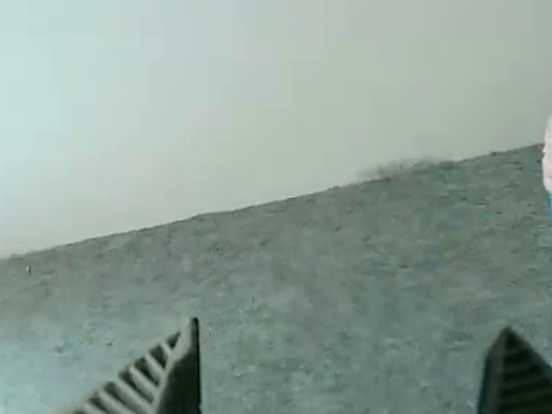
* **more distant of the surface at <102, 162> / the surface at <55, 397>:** The surface at <102, 162>.
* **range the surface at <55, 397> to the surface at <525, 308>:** 28.6 cm.
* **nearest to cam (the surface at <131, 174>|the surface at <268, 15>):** The surface at <268, 15>.
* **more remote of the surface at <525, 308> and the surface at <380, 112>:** The surface at <380, 112>.
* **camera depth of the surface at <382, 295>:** 40.5 cm.
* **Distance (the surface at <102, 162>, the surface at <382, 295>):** 25.1 cm.
